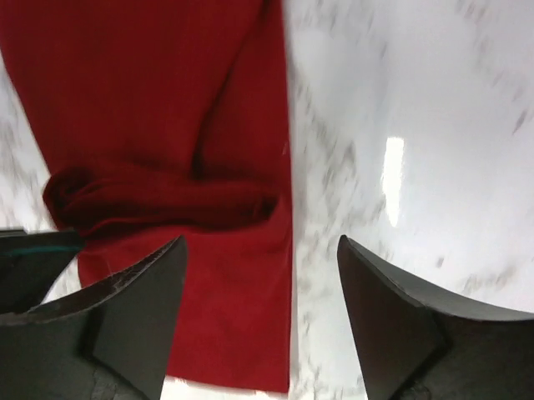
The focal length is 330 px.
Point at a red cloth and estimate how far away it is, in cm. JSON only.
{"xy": [154, 100], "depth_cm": 20.3}
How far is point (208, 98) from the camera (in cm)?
19.9
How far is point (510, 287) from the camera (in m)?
0.215
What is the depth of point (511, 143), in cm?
18.6
